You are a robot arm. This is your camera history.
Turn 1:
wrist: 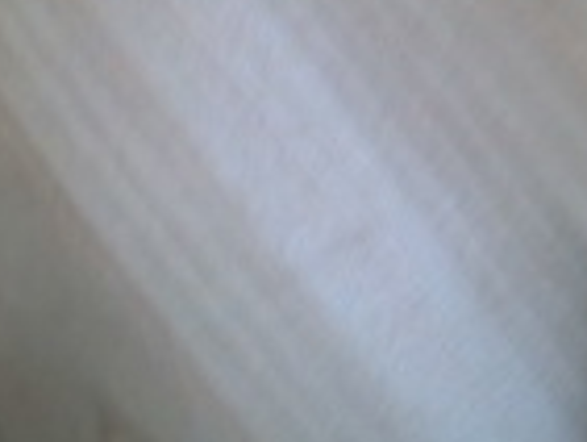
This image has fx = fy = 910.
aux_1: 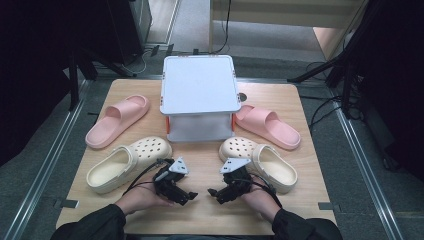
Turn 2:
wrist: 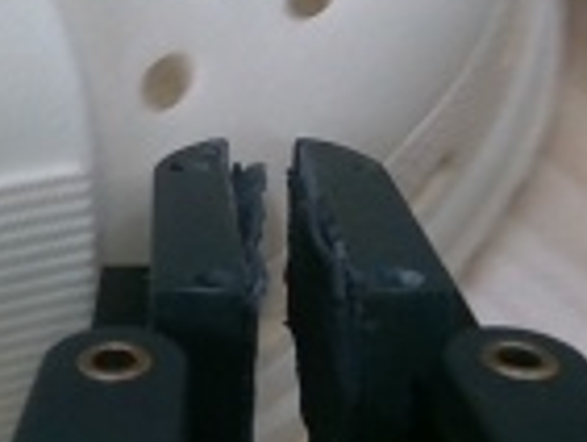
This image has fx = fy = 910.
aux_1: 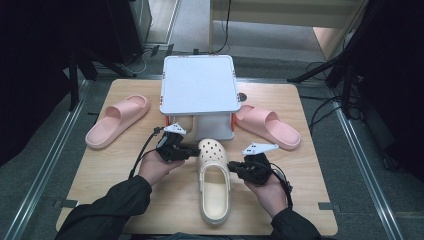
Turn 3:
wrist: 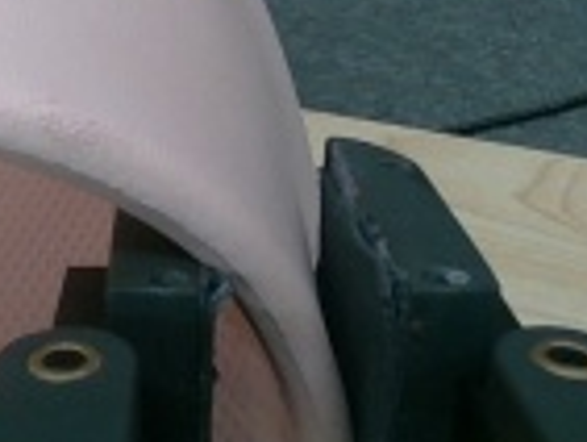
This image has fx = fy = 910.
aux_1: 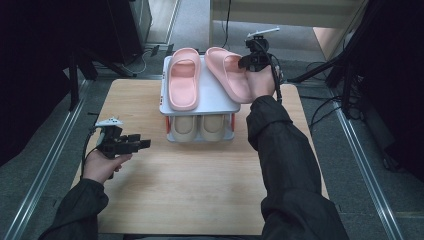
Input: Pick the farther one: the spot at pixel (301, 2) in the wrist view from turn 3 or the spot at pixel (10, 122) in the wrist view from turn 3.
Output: spot at pixel (301, 2) in the wrist view from turn 3
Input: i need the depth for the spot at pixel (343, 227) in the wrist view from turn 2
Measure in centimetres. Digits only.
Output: 8.3
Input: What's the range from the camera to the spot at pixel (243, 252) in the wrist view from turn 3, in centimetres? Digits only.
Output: 8.3
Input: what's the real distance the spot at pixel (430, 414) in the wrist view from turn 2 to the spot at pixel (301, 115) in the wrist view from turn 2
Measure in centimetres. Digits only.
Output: 4.5
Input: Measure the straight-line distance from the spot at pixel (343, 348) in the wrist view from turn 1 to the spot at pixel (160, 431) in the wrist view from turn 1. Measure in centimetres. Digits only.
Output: 2.5
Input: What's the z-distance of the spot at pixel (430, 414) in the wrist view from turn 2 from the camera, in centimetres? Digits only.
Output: 7.6
